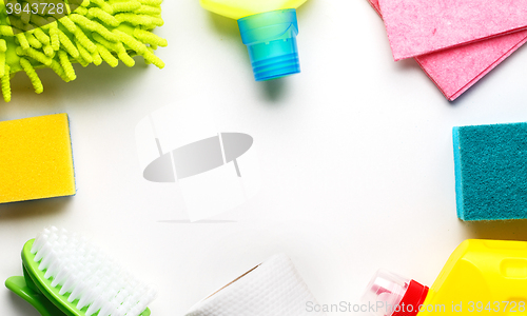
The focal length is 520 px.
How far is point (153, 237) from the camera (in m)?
0.432
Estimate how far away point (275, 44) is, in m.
0.394
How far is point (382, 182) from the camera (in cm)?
42.8
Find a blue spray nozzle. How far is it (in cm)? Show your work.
Position in the image: (271, 43)
Edges: (267, 12), (277, 77)
Apparent size = √((277 - 267)² + (77 - 12)²) = 66 px
True size ≈ 5.0 cm
Distance from the camera = focal length · true size / apparent size = 520 · 5.0 / 66 = 39.4 cm
